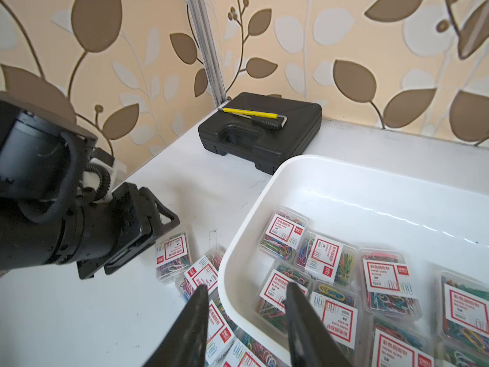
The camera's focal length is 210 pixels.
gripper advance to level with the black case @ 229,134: 41.1 cm
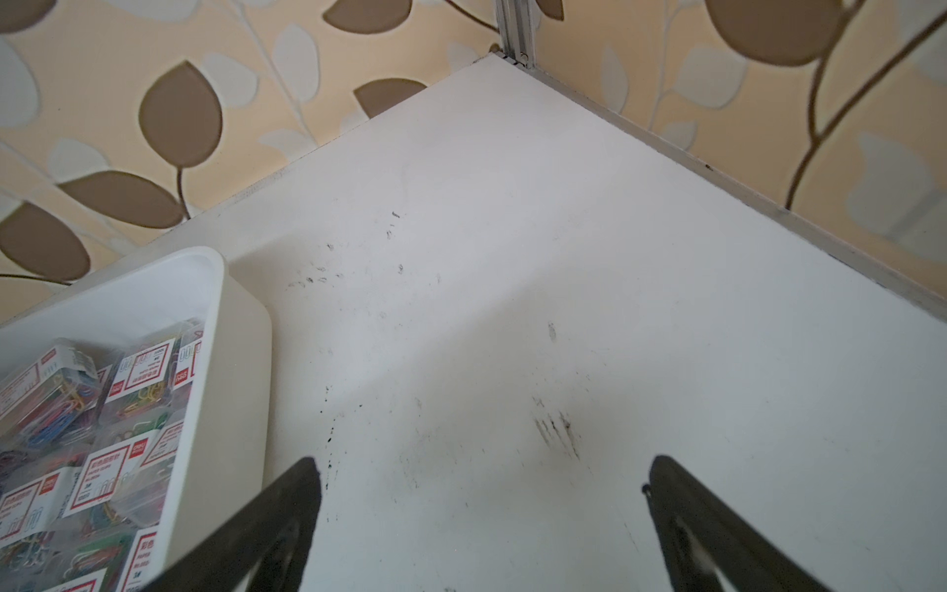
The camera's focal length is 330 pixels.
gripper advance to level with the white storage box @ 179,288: 18.3 cm
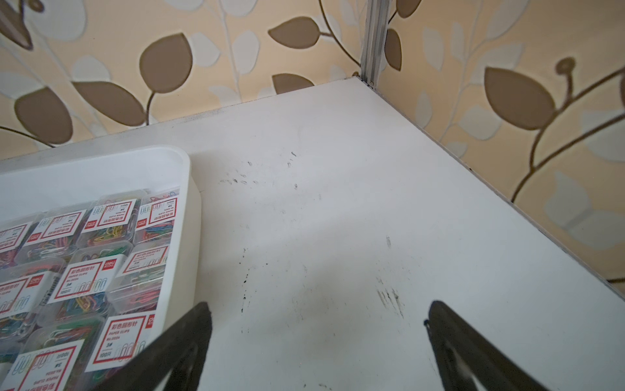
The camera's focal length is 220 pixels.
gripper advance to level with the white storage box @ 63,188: 17.1 cm
